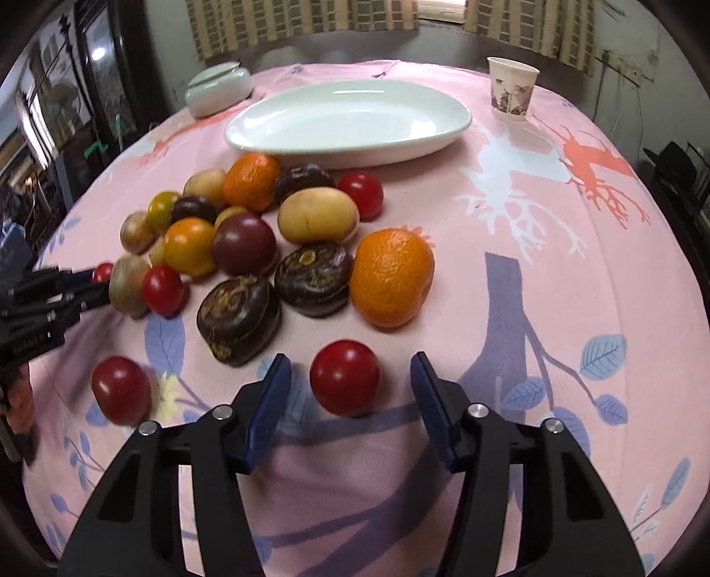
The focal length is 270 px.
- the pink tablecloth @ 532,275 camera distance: 141 mm
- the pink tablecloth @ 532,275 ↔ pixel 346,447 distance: 142 mm
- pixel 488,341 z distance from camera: 125 mm
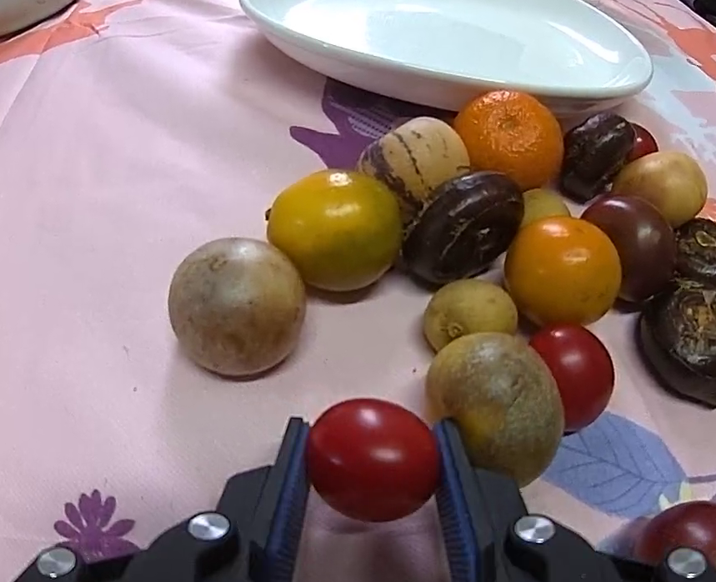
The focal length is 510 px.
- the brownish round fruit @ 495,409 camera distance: 112 mm
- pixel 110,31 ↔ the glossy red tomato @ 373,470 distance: 326 mm
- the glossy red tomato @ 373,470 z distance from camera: 100 mm
